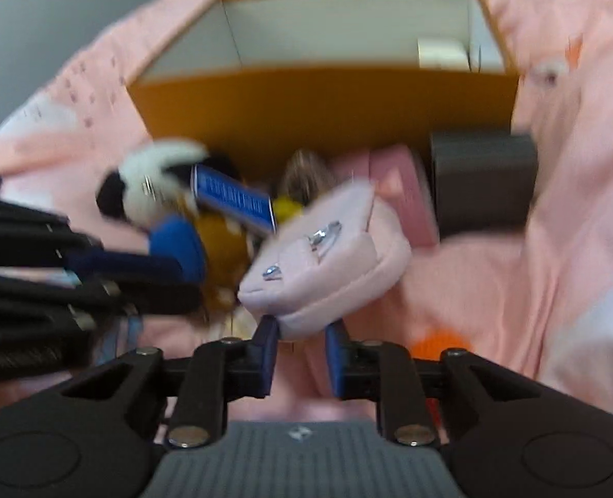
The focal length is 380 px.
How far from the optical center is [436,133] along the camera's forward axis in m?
0.252

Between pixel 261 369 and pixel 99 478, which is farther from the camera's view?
pixel 261 369

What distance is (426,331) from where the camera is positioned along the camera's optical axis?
0.758ft

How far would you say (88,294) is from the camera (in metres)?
0.123

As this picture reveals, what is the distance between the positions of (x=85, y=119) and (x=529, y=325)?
0.603 metres

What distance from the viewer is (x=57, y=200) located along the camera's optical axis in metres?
0.278

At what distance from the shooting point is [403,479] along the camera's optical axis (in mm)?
45

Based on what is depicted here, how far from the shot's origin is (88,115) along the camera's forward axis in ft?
1.645

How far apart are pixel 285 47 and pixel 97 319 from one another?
1.409ft

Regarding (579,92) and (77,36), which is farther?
(77,36)

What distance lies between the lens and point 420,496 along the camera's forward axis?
42 mm

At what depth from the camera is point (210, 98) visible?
10.82 inches

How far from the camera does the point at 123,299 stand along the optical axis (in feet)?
0.454

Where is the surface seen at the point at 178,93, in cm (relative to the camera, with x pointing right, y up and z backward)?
(-10.2, 12.3, -27.6)

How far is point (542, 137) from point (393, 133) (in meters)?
0.118

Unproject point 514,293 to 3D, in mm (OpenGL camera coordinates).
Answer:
(138, -31, -228)

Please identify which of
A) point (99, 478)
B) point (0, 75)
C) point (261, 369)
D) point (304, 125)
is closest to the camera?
point (99, 478)

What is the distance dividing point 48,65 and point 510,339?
174.9 cm

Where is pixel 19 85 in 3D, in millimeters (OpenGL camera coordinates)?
(-1137, 634, -1104)

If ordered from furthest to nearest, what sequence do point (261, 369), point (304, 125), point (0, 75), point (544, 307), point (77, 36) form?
1. point (77, 36)
2. point (0, 75)
3. point (304, 125)
4. point (544, 307)
5. point (261, 369)

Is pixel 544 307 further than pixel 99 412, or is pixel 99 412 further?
pixel 544 307

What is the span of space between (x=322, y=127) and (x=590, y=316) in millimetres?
224

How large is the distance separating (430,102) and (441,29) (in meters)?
0.220
